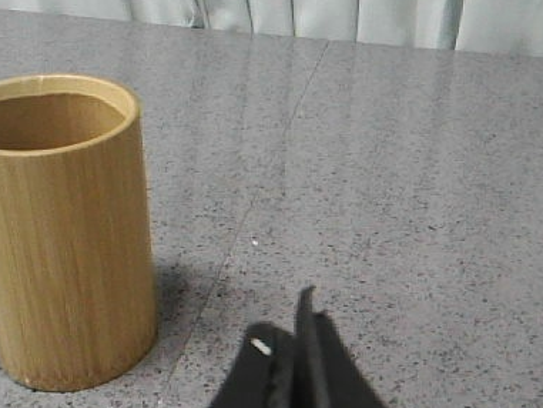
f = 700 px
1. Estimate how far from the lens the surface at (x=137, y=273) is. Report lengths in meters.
0.333 meters
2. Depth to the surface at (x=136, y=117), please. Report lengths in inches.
12.3 inches
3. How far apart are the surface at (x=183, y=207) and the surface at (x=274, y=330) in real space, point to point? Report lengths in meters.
0.376 meters
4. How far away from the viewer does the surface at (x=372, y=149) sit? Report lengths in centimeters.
55.9 centimeters
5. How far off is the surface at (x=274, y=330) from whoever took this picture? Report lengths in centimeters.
11.0 centimeters
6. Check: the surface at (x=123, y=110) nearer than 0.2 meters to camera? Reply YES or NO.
NO
